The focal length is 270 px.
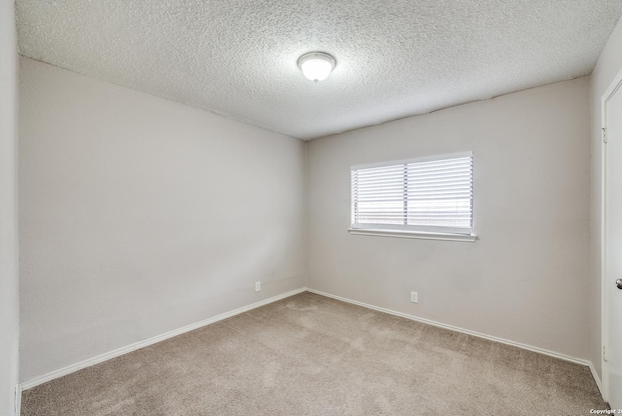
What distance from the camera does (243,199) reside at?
346 centimetres

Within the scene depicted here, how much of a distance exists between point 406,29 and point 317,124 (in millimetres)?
1916

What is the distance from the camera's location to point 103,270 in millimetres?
2351

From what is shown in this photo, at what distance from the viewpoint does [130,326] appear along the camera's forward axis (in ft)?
8.19

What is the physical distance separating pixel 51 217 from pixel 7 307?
1.13 metres

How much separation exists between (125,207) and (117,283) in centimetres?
68

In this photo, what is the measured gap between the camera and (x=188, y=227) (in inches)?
115

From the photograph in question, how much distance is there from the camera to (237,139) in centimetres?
339

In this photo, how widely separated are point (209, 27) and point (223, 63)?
412 millimetres

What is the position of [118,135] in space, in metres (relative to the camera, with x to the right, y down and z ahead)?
(-1.72, -0.65, 2.43)

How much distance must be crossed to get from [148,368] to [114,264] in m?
0.93

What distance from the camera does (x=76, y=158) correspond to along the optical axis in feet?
7.26

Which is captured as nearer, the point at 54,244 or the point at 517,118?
the point at 54,244

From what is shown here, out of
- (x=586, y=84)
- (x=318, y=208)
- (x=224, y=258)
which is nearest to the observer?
(x=586, y=84)

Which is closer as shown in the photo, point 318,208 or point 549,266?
point 549,266

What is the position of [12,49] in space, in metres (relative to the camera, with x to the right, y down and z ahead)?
(-1.63, -0.87, 1.49)

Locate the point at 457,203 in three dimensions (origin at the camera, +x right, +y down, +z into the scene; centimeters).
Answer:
(157, -5, 289)

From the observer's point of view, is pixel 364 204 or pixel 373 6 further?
pixel 364 204

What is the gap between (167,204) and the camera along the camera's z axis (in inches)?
109

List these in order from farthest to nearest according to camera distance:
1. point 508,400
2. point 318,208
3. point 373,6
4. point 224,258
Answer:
1. point 318,208
2. point 224,258
3. point 508,400
4. point 373,6

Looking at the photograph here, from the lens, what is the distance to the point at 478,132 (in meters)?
2.73

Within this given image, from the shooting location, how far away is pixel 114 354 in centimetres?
238

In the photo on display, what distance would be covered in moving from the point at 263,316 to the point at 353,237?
155 centimetres
